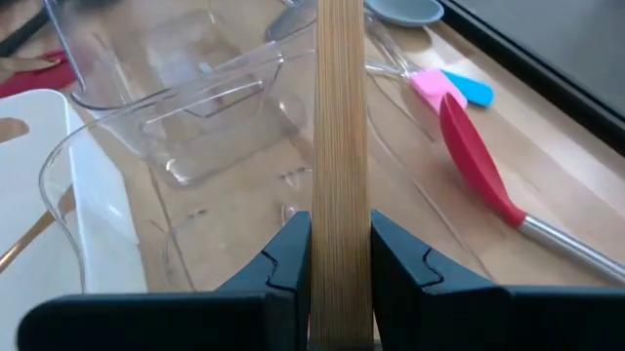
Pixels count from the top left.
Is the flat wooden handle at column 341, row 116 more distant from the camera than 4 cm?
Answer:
Yes
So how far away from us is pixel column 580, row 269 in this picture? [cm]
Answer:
22.1 cm
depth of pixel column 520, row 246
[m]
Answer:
0.234 m
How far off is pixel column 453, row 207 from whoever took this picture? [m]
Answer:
0.251 m
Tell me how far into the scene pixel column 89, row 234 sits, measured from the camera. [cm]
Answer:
16.4 cm
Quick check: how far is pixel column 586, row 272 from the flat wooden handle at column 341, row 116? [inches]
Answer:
9.3 in
